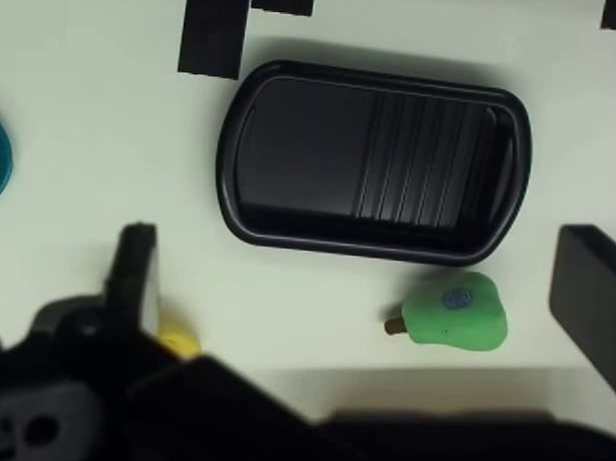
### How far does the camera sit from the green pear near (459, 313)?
0.607 m

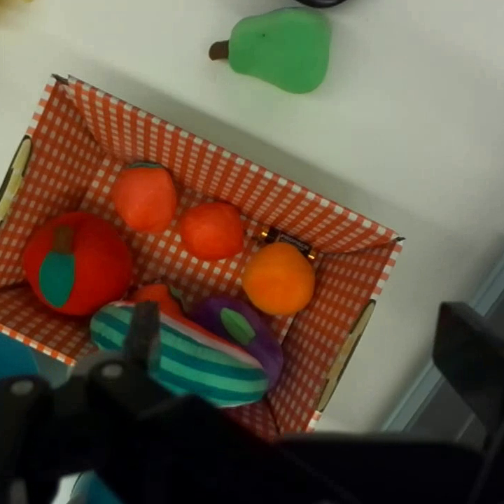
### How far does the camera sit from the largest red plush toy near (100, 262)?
0.372 m

